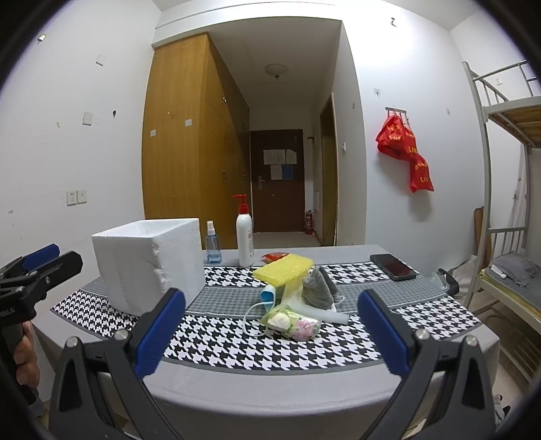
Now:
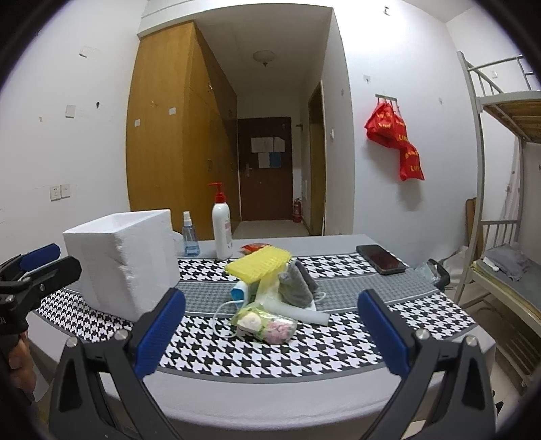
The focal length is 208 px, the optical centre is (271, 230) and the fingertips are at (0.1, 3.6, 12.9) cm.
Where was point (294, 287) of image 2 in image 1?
[317, 290]
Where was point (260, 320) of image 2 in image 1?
[289, 319]
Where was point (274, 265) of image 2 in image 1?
[299, 271]
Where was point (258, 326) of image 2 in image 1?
[287, 325]
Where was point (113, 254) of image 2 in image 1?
[149, 257]
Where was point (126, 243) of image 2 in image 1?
[162, 248]
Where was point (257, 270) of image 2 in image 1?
[284, 275]
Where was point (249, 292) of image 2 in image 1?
[276, 296]
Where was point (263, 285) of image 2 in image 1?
[288, 289]
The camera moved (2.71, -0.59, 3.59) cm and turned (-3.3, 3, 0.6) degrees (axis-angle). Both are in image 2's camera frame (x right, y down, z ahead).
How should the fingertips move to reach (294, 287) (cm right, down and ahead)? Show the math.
In image 1: (317, 290)
Lens distortion: too large to triangulate
Depth ≈ 31.8 cm
Right of the camera ≈ 3.6 cm
Down from the camera ≈ 9.0 cm
From the fingertips = (right, down, depth) - fingertips = (3.6, 9.0, 31.8) - (0.1, 3.6, 12.9) = (3.5, 5.4, 18.9) cm
Between the fingers? no
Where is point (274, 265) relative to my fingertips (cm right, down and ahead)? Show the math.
In image 1: (299, 271)
Lens distortion: small
Without the rotation = (299, 271) rotated by (3.3, -3, -0.6) degrees = (288, 258)
Parallax in x = 288 - 274 = 14 px
Pixels from centre = 288 - 271 = 17 px
Depth = (focal length · move right - pixels from centre · move ahead) / parallax = (208 · 2.71 - 17 · 3.59) / 14 = (563.68 - 61.03) / 14 = 502.65 / 14 = 35.9 cm
Right of the camera ≈ 0.6 cm
Down from the camera ≈ 6.2 cm
From the fingertips = (right, down, depth) - fingertips = (0.6, 6.2, 35.9) - (0.1, 3.6, 12.9) = (0.5, 2.6, 23.0) cm
Between the fingers? no
